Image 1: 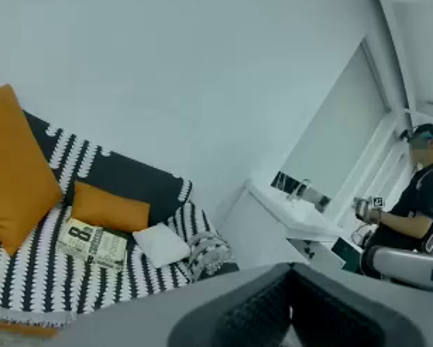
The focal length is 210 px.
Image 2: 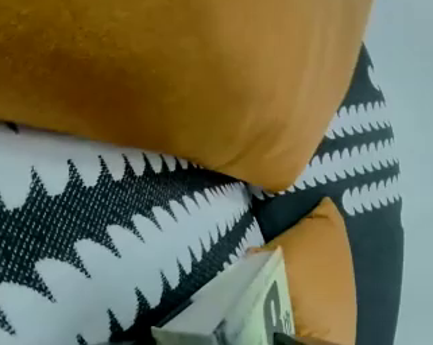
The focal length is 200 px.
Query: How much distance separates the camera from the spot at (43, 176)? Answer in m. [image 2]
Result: It's roughly 0.07 meters from the lens.
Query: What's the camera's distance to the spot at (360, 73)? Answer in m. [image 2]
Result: The depth is 0.32 meters.
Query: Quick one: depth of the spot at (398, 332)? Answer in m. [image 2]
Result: That's 0.33 meters.
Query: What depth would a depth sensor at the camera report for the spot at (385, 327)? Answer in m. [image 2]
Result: 0.31 meters or so.
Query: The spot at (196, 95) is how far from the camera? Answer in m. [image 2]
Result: Maybe 0.10 meters.
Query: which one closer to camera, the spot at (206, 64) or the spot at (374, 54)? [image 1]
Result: The spot at (206, 64), it seems.
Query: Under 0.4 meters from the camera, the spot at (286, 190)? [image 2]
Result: Yes
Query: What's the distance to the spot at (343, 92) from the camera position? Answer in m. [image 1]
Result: Maybe 1.78 meters.
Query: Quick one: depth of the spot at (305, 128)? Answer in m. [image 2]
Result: Maybe 0.20 meters.
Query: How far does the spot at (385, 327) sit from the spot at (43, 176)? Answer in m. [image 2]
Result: ~0.66 meters
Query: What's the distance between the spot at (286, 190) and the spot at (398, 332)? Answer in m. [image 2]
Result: The distance is about 0.56 meters.
